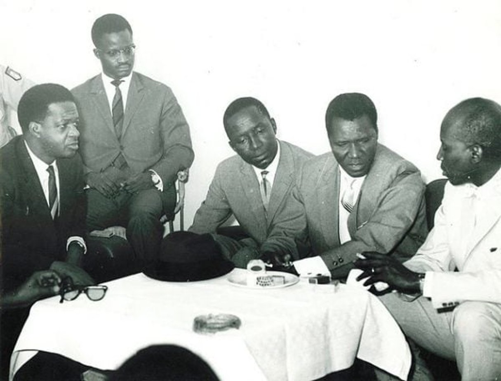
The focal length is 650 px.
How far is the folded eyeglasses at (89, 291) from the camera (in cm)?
259.0
